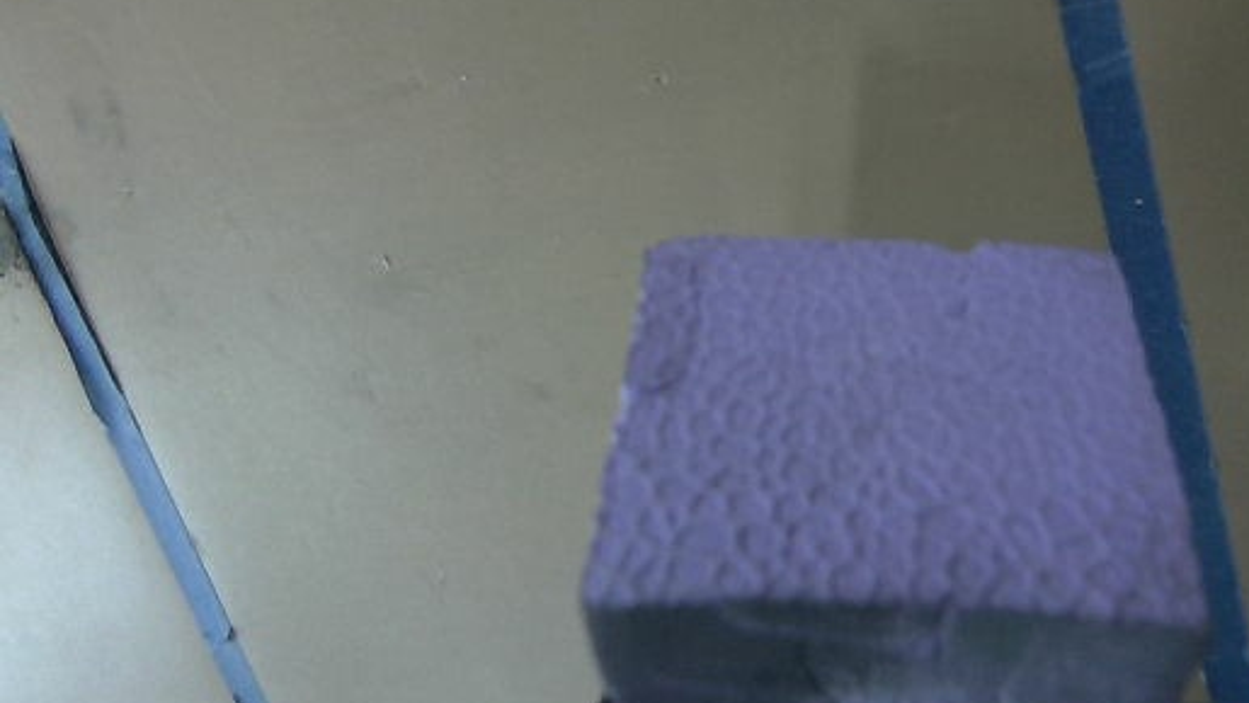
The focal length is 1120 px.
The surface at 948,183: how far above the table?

0.0cm.

